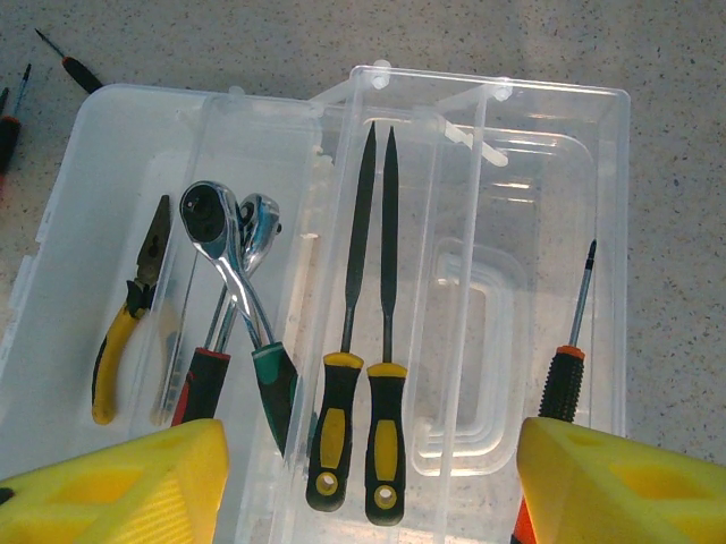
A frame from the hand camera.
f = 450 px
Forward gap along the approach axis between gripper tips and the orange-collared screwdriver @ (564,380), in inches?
2.9 inches more.
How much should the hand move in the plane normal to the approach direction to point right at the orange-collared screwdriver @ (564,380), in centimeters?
Move the gripper 7.9 centimeters to the right and 4.4 centimeters down.
